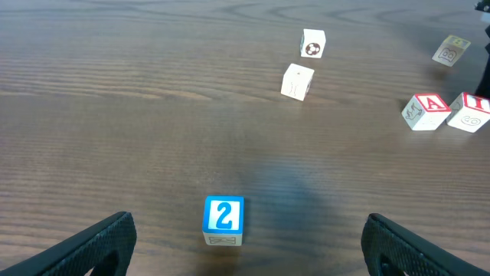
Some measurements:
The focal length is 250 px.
- Copying the photo's arrangement of the cube at (468, 117) and the block at (223, 206) onto a shelf, which side would the block at (223, 206) occupy, left or right?
1) right
2) left
- 2
- If the cube at (468, 117) were turned to face the block at (223, 206), would it be facing to the right or left in the photo?
1) left
2) right
- 1
- If the photo is trimmed a little at a time from the top, which of the block at (223, 206) or the cube at (468, 117) gets cut off first?
1) the cube
2) the block
- 1
